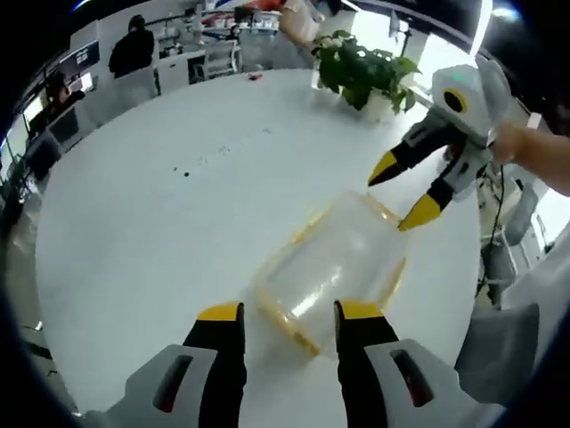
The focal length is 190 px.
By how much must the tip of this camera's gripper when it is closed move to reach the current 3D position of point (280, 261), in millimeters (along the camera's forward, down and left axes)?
(110, 9, 9)

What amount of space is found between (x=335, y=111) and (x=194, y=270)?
23.20 inches

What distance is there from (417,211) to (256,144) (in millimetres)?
321

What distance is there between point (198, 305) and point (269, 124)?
0.41m

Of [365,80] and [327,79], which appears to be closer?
[365,80]

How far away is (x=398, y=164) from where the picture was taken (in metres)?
0.18

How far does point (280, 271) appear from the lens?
0.23m

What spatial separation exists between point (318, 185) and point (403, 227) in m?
0.18

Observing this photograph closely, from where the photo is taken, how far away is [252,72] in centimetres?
76.7

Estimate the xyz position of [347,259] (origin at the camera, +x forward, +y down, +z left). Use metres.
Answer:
(0.248, 0.063, -0.080)

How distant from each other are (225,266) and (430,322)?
0.32 meters

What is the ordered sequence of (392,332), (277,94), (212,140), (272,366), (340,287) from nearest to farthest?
(392,332)
(272,366)
(340,287)
(212,140)
(277,94)

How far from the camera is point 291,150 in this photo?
0.37m

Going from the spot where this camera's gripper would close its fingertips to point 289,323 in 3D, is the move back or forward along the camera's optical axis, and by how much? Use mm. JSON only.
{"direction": "forward", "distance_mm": 66}

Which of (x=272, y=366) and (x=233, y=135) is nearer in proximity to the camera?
(x=272, y=366)

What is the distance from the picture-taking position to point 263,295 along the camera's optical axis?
0.674ft

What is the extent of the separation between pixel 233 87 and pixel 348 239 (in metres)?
0.69

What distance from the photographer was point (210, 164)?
1.043 feet

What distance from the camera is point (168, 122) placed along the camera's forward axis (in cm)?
40.2

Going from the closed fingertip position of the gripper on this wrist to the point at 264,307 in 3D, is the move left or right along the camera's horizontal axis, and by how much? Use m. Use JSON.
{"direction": "left", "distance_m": 0.026}

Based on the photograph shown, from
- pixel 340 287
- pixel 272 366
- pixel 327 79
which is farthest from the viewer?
pixel 327 79

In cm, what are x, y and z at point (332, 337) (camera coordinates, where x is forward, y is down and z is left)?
(18.5, 14.5, -5.0)

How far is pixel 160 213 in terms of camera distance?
24.4cm

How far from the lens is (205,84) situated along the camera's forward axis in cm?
61.9

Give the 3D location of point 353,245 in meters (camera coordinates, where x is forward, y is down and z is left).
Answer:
(0.263, 0.045, -0.092)

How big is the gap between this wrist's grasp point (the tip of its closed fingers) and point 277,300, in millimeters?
95

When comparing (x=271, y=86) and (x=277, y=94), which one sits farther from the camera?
(x=271, y=86)
